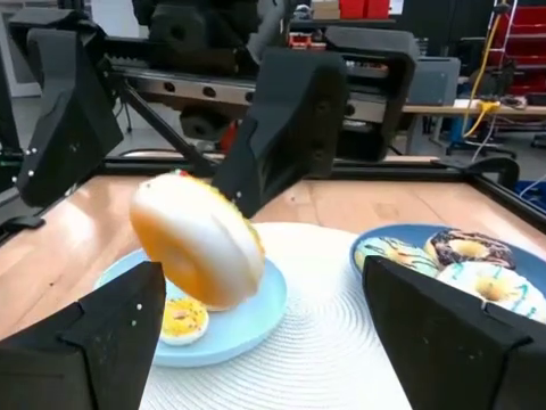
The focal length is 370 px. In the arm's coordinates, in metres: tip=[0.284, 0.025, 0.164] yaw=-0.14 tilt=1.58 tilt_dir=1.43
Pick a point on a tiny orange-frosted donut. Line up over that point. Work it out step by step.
Tiny orange-frosted donut: at (197, 235)
Going straight down, the gripper lands: below the image
Error right in the image ≈ -0.019 m
Error up in the image ≈ 0.001 m
Image right, in the arm's axes = (cos(yaw), sin(yaw)) = (cos(-0.14), sin(-0.14)) = (0.990, -0.140)
Image up, in the arm's axes = (-sin(yaw), cos(yaw)) = (0.140, 0.990)
Move = error right × image right + error up × image up = -0.019 × (0.990, -0.140) + 0.001 × (0.140, 0.990) = (-0.019, 0.004) m
New position = tip + move = (0.284, 0.025) + (-0.019, 0.004) = (0.265, 0.029) m
Length of the move = √((-0.019)² + 0.004²) = 0.019 m
Lined up to begin with (within 0.02 m)? 0.019 < 0.02, so yes
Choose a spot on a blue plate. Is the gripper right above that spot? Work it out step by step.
Blue plate: at (240, 326)
Going straight down, the gripper lands: below the image
Error right in the image ≈ -0.003 m
Error up in the image ≈ 0.169 m
Image right, in the arm's axes = (cos(yaw), sin(yaw)) = (cos(-0.14), sin(-0.14)) = (0.990, -0.140)
Image up, in the arm's axes = (-sin(yaw), cos(yaw)) = (0.140, 0.990)
Move = error right × image right + error up × image up = -0.003 × (0.990, -0.140) + 0.169 × (0.140, 0.990) = (0.021, 0.168) m
New position = tip + move = (0.284, 0.025) + (0.021, 0.168) = (0.305, 0.193) m
Length of the move = √(0.021² + 0.168²) = 0.169 m
Lined up (within 0.02 m)? 0.169 ≥ 0.02, so no
